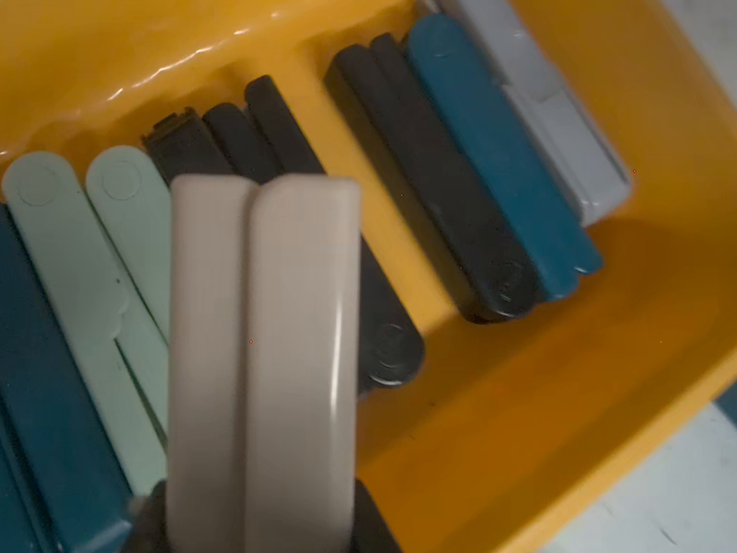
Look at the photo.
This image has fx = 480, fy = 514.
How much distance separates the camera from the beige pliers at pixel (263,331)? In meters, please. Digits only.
0.07
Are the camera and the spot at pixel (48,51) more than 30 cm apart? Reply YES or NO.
NO.
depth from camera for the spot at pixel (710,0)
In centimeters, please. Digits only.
34
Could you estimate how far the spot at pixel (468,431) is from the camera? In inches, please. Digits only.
9
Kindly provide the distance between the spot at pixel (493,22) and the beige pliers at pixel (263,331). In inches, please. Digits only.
9
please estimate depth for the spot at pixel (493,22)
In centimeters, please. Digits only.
24
